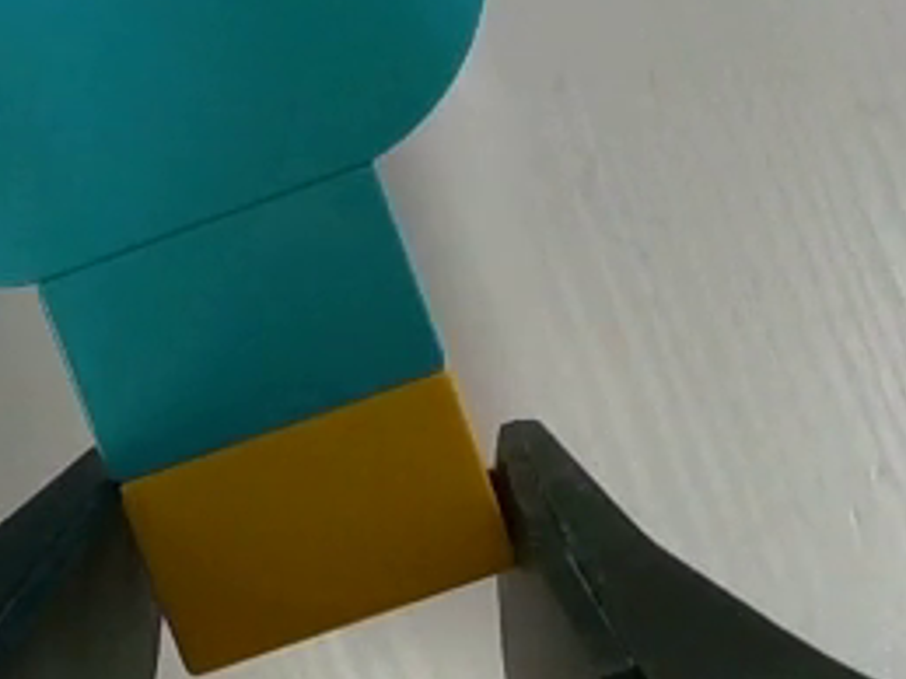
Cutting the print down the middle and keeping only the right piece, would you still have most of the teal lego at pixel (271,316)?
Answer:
No.
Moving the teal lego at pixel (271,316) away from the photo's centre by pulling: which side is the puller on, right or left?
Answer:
Left.
